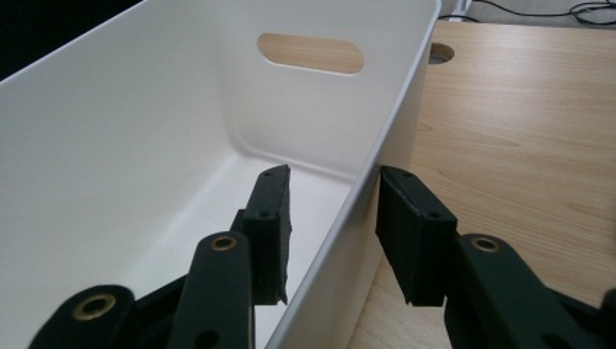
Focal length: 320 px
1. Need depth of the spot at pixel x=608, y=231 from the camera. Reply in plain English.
About 8.3 inches.
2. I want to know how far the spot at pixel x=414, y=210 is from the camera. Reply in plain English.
The spot at pixel x=414, y=210 sits about 3.0 inches away.
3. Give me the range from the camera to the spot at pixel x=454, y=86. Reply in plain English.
Approximately 13.1 inches.
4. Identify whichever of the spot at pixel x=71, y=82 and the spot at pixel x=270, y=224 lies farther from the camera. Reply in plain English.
The more distant is the spot at pixel x=71, y=82.
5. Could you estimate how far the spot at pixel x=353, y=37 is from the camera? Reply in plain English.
Close to 7.8 inches.
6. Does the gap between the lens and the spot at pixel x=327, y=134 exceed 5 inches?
Yes
